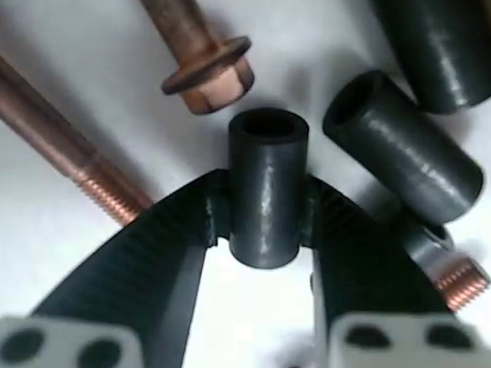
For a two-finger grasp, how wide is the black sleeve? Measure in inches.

0.7 inches.

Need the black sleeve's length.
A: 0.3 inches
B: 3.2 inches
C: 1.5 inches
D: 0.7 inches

C: 1.5 inches

